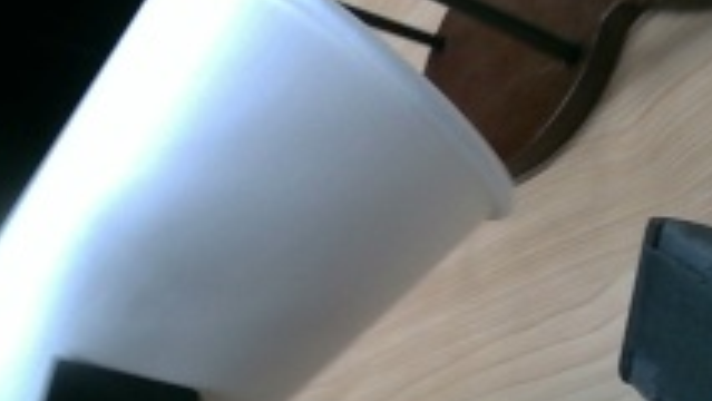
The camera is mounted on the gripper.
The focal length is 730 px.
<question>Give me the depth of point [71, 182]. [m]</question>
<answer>0.108 m.</answer>
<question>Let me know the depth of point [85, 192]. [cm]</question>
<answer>10.6 cm.</answer>
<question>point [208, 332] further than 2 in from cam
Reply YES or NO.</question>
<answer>YES.</answer>
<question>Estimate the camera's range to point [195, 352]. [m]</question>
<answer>0.108 m.</answer>
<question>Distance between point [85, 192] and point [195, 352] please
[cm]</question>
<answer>3.0 cm.</answer>
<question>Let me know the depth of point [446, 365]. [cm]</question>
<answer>29.8 cm.</answer>
